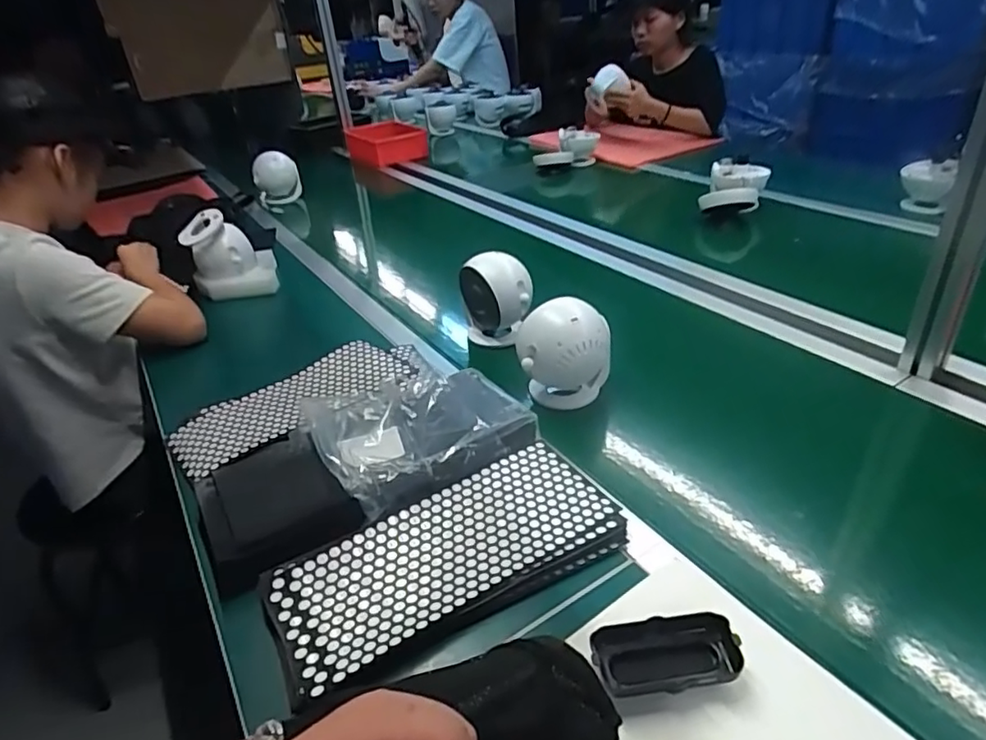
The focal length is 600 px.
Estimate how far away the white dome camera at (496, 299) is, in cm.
91.8
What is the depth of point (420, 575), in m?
0.56
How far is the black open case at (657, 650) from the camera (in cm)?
46.7
